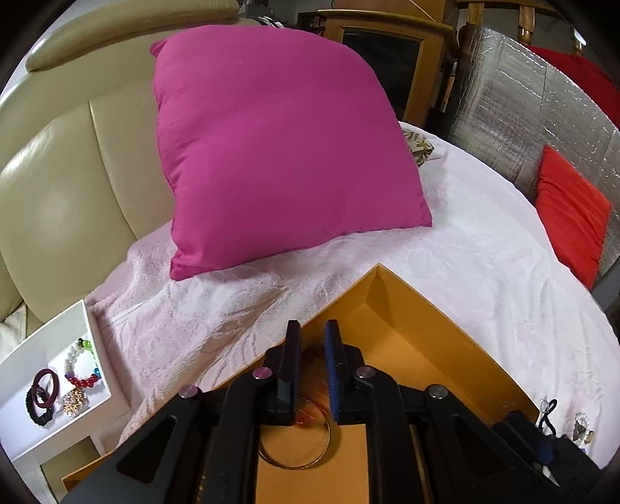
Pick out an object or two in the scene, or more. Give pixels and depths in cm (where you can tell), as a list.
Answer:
- silver quilted foil panel (543, 105)
- magenta pillow (279, 144): 20.1 cm
- red cushion (570, 217)
- pale pink textured blanket (484, 271): 28.6 cm
- beige padded leather headboard (78, 186)

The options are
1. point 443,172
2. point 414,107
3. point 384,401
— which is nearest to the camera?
point 384,401

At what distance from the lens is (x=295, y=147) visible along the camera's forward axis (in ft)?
0.685

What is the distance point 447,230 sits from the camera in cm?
36.3

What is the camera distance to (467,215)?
39.1 centimetres

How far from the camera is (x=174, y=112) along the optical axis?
17.3 cm

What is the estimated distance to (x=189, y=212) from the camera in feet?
0.661

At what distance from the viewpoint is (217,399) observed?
2.60 inches

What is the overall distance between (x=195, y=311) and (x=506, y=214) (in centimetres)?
55.7

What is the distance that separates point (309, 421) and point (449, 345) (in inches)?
4.79

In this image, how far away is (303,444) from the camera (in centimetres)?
14.0

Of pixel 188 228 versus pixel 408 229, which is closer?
pixel 188 228

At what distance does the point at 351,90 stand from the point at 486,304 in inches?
12.80

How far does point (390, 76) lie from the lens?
54.0cm

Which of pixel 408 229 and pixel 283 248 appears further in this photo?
pixel 408 229

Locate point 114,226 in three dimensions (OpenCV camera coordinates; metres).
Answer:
(-0.237, -0.049, 0.213)

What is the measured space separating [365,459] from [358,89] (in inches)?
15.54

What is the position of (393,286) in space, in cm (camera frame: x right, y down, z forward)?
(6.4, 1.5, 17.6)
